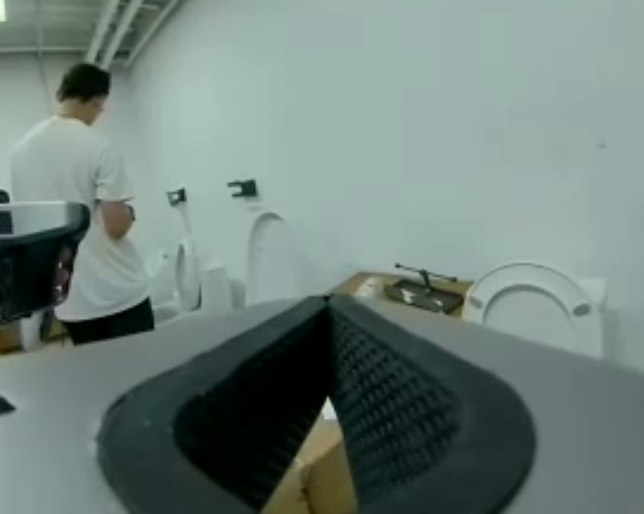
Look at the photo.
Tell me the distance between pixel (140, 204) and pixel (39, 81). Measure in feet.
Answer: ~5.6 ft
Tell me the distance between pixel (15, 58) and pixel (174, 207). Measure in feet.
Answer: ~7.8 ft
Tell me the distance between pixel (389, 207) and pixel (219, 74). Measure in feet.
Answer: ~4.7 ft
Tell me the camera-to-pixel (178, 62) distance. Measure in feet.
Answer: ~7.7 ft
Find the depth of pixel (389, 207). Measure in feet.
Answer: ~4.5 ft
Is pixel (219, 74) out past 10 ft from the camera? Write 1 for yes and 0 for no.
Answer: 0
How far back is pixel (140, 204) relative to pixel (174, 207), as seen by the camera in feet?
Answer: ~1.5 ft
